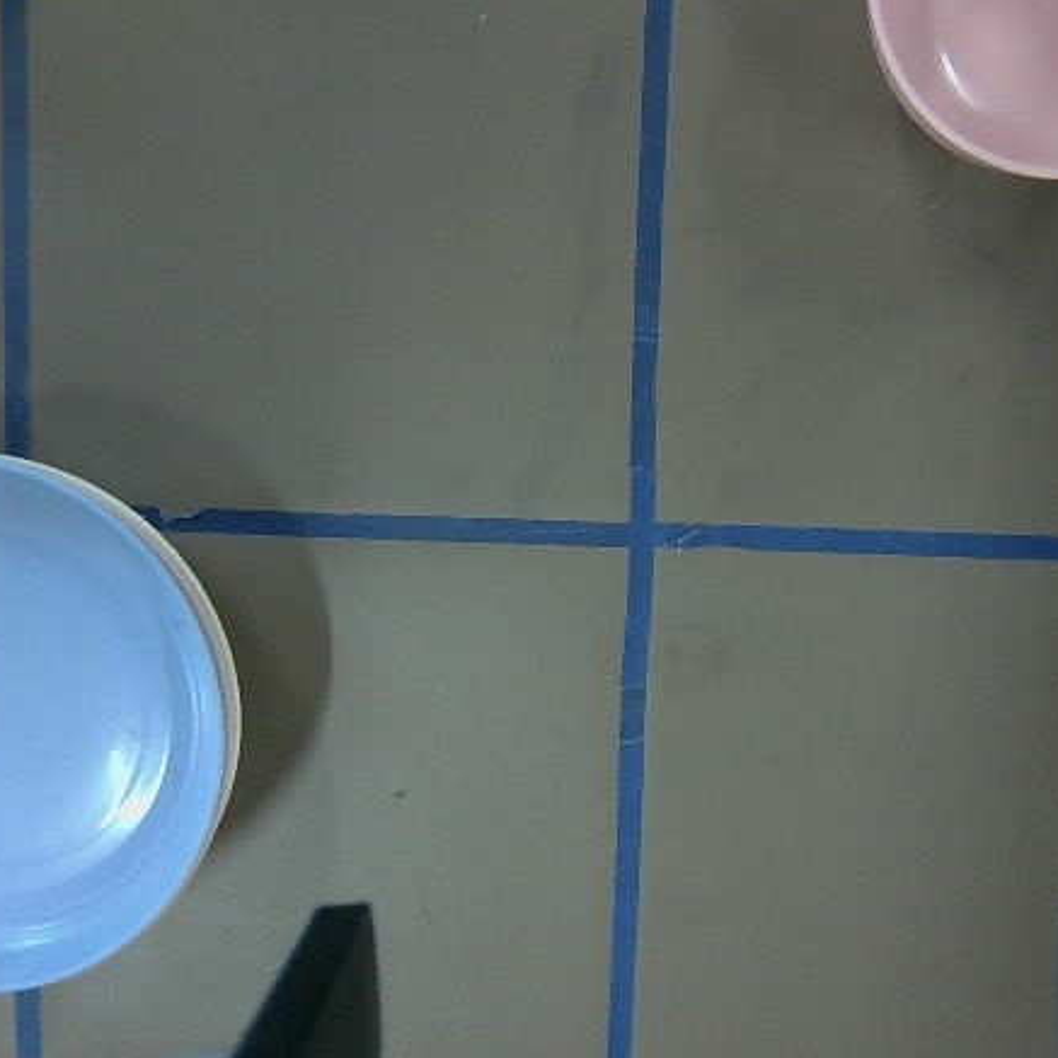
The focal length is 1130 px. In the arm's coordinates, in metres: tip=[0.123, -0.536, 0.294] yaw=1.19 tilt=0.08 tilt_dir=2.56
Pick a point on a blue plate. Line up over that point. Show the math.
Blue plate: at (47, 688)
Spot straight below the gripper: (651, 636)
Gap right in the picture ≈ -0.240 m
Gap up in the picture ≈ -0.014 m
Picture right, in the arm's axes = (cos(yaw), sin(yaw)) = (cos(1.19), sin(1.19)) = (0.372, 0.928)
Picture up, in the arm's axes = (-sin(yaw), cos(yaw)) = (-0.928, 0.372)
Move = gap right * picture right + gap up * picture up = -0.240 * (0.372, 0.928) + (-0.014) * (-0.928, 0.372) = (-0.076, -0.228) m
New position = tip + move = (0.123, -0.536) + (-0.076, -0.228) = (0.047, -0.764) m
Length of the move = sqrt((-0.076)^2 + (-0.228)^2) = 0.240 m
Lined up before moving (within 0.02 m)? 0.240 >= 0.02, so no
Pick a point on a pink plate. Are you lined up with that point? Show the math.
Pink plate: at (1047, 56)
Spot straight below the gripper: (651, 636)
Gap right in the picture ≈ 0.155 m
Gap up in the picture ≈ 0.220 m
Picture right, in the arm's axes = (cos(yaw), sin(yaw)) = (cos(1.19), sin(1.19)) = (0.372, 0.928)
Picture up, in the arm's axes = (-sin(yaw), cos(yaw)) = (-0.928, 0.372)
Move = gap right * picture right + gap up * picture up = 0.155 * (0.372, 0.928) + 0.220 * (-0.928, 0.372) = (-0.147, 0.226) m
New position = tip + move = (0.123, -0.536) + (-0.147, 0.226) = (-0.024, -0.310) m
Length of the move = sqrt((-0.147)^2 + 0.226^2) = 0.270 m
Lined up (within 0.02 m)? 0.270 >= 0.02, so no
